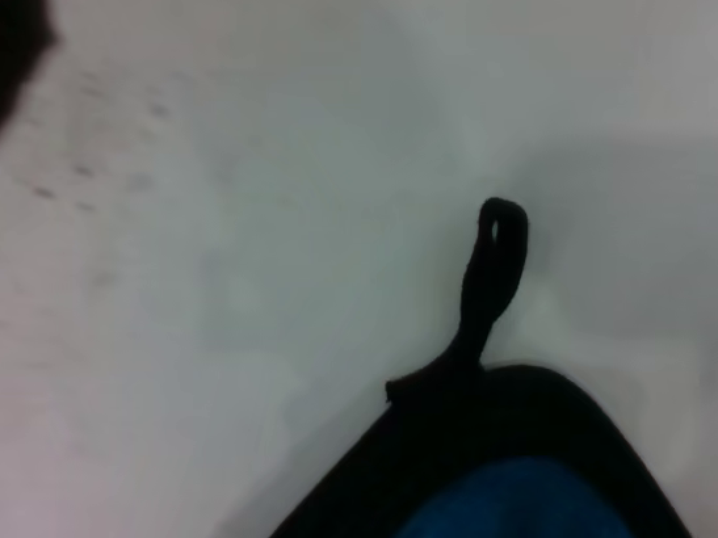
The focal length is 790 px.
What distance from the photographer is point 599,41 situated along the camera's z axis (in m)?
0.202

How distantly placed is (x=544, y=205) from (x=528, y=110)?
0.024 m

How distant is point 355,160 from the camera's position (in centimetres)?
19.2

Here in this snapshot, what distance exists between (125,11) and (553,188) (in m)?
0.111

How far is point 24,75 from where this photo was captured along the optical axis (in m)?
0.185

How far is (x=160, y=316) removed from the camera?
0.604 feet

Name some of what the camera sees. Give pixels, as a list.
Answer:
- stains (43, 193)
- rag (519, 529)

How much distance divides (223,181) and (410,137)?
46 millimetres

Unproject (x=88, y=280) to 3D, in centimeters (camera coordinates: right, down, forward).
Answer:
(-6.2, 0.3, 18.3)

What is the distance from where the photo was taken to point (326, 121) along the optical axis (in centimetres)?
19.2

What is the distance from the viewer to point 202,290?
18.6 cm

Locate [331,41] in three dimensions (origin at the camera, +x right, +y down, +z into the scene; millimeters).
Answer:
(-7, -55, 194)

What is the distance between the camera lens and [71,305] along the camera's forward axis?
0.182 m

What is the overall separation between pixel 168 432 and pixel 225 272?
0.039 meters

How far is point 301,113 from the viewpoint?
0.192 meters
